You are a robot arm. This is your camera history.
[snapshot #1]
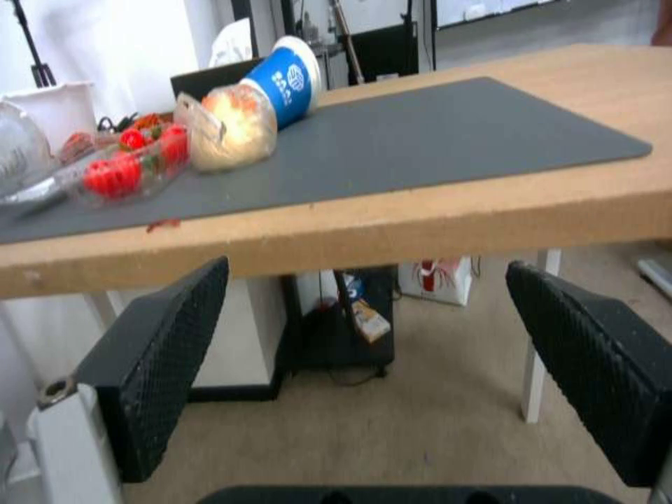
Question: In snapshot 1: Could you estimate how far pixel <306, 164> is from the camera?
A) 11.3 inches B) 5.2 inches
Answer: A)

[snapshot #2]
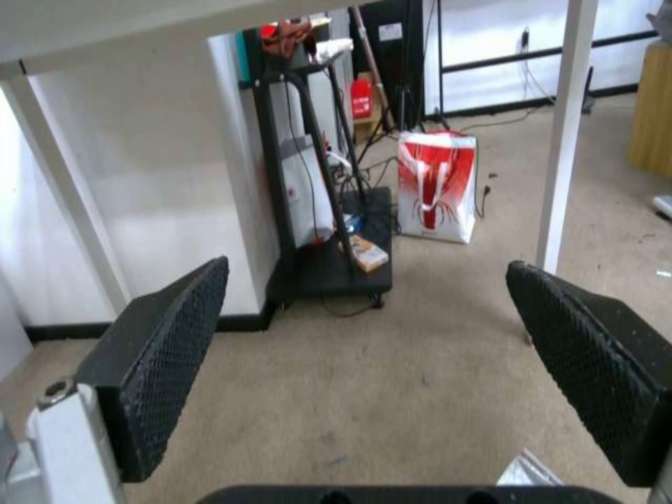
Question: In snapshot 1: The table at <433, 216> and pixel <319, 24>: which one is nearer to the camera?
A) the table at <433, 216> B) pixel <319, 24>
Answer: A)

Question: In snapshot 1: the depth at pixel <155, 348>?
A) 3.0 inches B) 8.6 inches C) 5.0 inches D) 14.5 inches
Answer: A)

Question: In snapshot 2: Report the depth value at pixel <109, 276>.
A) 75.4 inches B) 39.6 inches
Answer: B)

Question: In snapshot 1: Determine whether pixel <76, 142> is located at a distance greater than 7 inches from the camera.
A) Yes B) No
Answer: A)

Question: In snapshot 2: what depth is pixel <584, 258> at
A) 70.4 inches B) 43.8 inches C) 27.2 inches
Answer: B)

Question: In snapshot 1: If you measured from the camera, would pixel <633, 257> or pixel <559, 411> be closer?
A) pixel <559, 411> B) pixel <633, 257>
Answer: A)

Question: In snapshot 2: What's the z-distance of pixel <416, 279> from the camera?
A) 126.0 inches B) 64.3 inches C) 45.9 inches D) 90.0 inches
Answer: C)

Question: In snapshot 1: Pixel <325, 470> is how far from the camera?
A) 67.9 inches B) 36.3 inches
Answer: B)

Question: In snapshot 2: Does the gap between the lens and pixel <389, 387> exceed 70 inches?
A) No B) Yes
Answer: A)

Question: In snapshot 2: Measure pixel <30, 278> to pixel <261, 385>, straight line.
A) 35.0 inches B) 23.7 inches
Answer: A)

